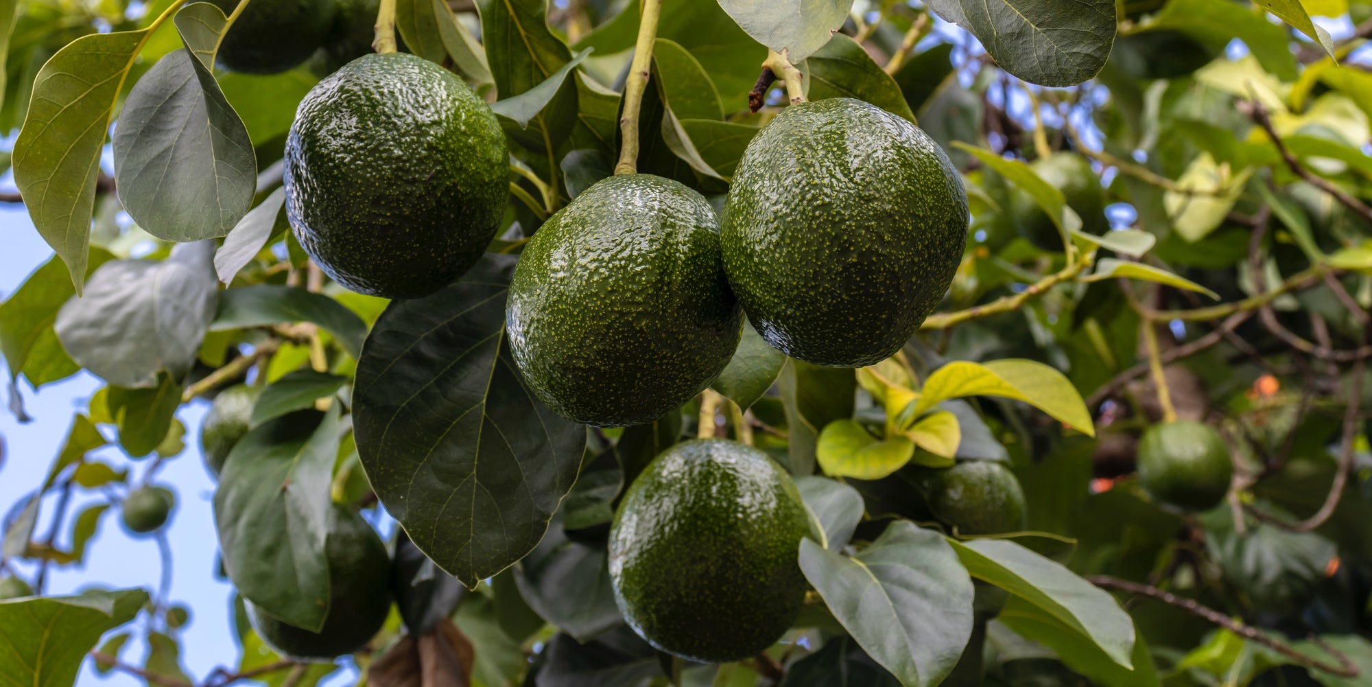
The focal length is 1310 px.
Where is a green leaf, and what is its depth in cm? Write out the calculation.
Pixel: (459, 427)
Edge pixels: (429, 296), (492, 573)
Size in the image = √((492 - 429)² + (573 - 296)²) = 284 px
Physical size ≈ 11.6 cm
Distance from the camera = focal length × physical size / size in the image = 1310 × 11.6 / 284 = 53.5 cm
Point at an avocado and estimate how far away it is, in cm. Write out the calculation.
Pixel: (841, 230)
Edge pixels: (824, 364), (857, 101)
Size in the image = √((857 - 824)² + (364 - 101)²) = 265 px
Physical size ≈ 8.8 cm
Distance from the camera = focal length × physical size / size in the image = 1310 × 8.8 / 265 = 43.5 cm
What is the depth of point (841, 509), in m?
0.599
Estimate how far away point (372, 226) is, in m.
0.463
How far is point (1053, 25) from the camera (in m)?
0.425
